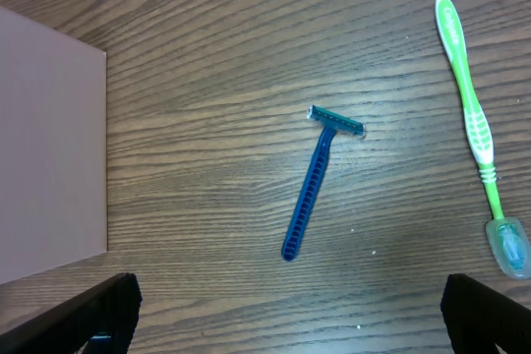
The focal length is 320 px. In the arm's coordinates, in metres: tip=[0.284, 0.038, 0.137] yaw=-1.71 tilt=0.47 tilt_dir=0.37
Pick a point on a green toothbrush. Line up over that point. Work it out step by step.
Green toothbrush: at (508, 240)
Spot straight below the gripper: (334, 219)
Offset right in the image ≈ 0.107 m
Offset up in the image ≈ -0.004 m
Image right, in the arm's axes = (cos(yaw), sin(yaw)) = (cos(-1.71), sin(-1.71)) = (-0.139, -0.990)
Image up, in the arm's axes = (-sin(yaw), cos(yaw)) = (0.990, -0.139)
Move = offset right · image right + offset up · image up = 0.107 · (-0.139, -0.990) + (-0.004) · (0.990, -0.139) = (-0.019, -0.105) m
New position = tip + move = (0.284, 0.038) + (-0.019, -0.105) = (0.265, -0.067) m
Distance to move = √((-0.019)² + (-0.105)²) = 0.107 m
Lined up before the move (within 0.02 m)? 0.107 ≥ 0.02, so no
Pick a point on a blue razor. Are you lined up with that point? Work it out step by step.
Blue razor: at (335, 123)
Spot straight below the gripper: (334, 219)
Offset right in the image ≈ 0.001 m
Offset up in the image ≈ 0.071 m
Image right, in the arm's axes = (cos(yaw), sin(yaw)) = (cos(-1.71), sin(-1.71)) = (-0.139, -0.990)
Image up, in the arm's axes = (-sin(yaw), cos(yaw)) = (0.990, -0.139)
Move = offset right · image right + offset up · image up = 0.001 · (-0.139, -0.990) + 0.071 · (0.990, -0.139) = (0.070, -0.011) m
New position = tip + move = (0.284, 0.038) + (0.070, -0.011) = (0.354, 0.027) m
Distance to move = √(0.070² + (-0.011)²) = 0.071 m
Lined up (within 0.02 m)? 0.071 ≥ 0.02, so no
